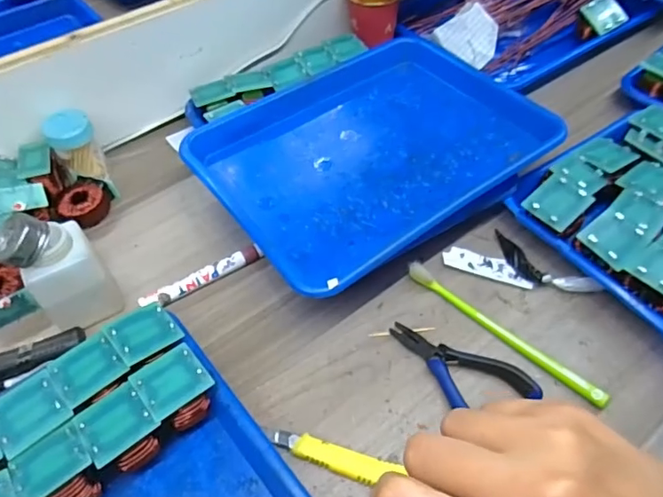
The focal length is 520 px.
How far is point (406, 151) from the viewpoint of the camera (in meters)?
0.55

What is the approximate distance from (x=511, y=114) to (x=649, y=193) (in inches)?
6.36

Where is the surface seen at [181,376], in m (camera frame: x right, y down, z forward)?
(-0.111, 0.095, 0.381)

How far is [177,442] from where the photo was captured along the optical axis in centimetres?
39.2

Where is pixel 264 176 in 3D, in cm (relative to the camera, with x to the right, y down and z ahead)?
(-6.9, -7.4, 52.9)

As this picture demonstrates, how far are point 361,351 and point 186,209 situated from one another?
9.74 inches

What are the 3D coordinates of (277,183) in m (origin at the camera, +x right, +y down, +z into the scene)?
(-0.055, -0.066, 0.524)

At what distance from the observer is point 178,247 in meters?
0.52

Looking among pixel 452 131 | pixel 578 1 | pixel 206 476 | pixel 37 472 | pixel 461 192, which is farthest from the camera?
pixel 578 1

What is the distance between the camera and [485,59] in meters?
0.67

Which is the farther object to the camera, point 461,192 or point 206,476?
point 461,192

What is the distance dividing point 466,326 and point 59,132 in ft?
1.46

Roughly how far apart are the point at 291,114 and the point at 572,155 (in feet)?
0.99

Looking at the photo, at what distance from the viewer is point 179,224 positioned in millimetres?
539

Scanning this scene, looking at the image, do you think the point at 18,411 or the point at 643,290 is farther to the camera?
the point at 643,290

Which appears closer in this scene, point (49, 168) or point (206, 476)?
point (206, 476)

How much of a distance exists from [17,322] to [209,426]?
0.21 m

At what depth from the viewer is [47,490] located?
334mm

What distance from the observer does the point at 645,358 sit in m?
0.43

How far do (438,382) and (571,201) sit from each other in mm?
213

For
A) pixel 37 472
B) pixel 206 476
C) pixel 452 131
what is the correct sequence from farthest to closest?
pixel 452 131 > pixel 206 476 > pixel 37 472

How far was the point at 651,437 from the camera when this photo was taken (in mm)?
399

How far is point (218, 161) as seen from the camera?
53.7cm
